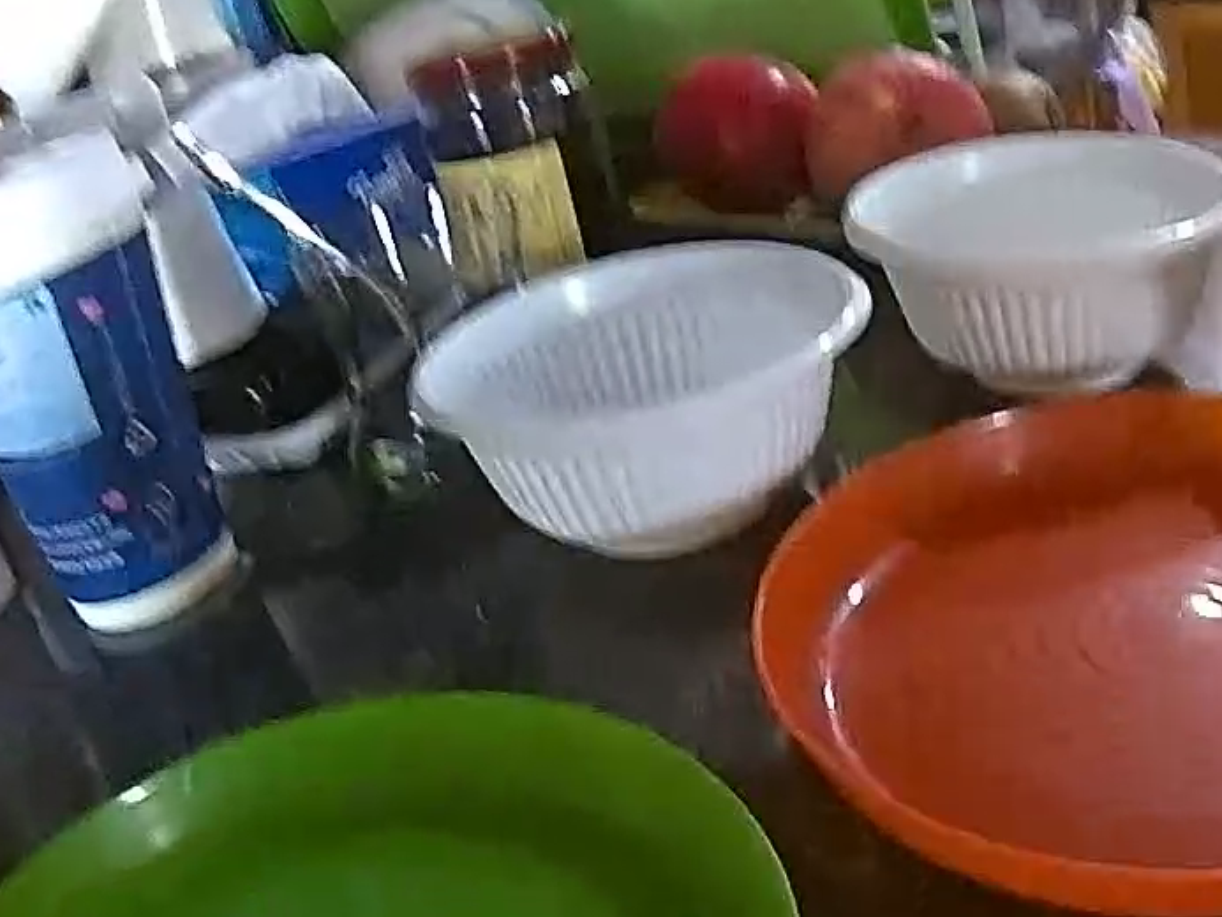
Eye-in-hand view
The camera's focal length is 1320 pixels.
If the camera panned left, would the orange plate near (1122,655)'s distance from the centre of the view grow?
Yes
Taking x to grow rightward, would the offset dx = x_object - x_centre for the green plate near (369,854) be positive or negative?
Negative
